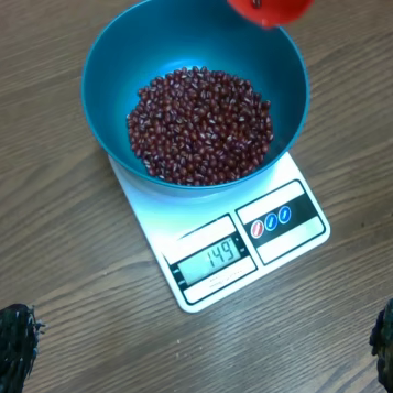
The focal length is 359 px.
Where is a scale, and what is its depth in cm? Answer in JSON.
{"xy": [231, 236], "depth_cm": 31.9}
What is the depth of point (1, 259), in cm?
32.3
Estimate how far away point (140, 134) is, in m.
0.314
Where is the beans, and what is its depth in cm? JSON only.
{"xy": [200, 123], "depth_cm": 30.2}
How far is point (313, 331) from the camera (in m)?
0.316
